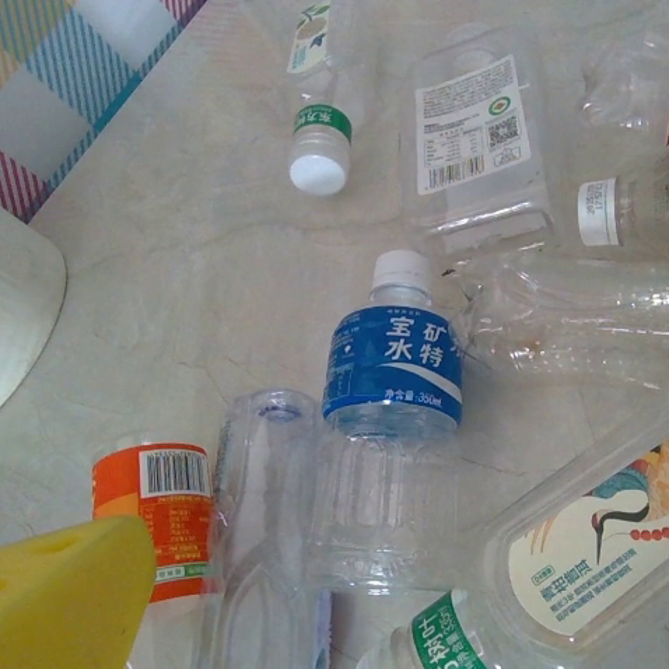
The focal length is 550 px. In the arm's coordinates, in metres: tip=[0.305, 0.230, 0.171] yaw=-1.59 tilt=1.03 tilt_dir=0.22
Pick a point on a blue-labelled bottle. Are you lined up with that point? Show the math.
Blue-labelled bottle: pixel (384, 529)
Going straight down, the gripper lands at: (542, 594)
Gap right in the picture: about -0.062 m
Gap up in the picture: about 0.027 m
Picture right, in the arm's axes = (cos(yaw), sin(yaw)) = (cos(-1.59), sin(-1.59)) = (-0.019, -1.000)
Picture up, in the arm's axes = (-sin(yaw), cos(yaw)) = (1.000, -0.019)
Move = gap right * picture right + gap up * picture up = -0.062 * (-0.019, -1.000) + 0.027 * (1.000, -0.019) = (0.028, 0.061) m
Target = tip + move = (0.305, 0.230) + (0.028, 0.061) = (0.333, 0.291) m
Distance to move = sqrt(0.028^2 + 0.061^2) = 0.067 m
Lined up (within 0.02 m)? 0.067 >= 0.02, so no
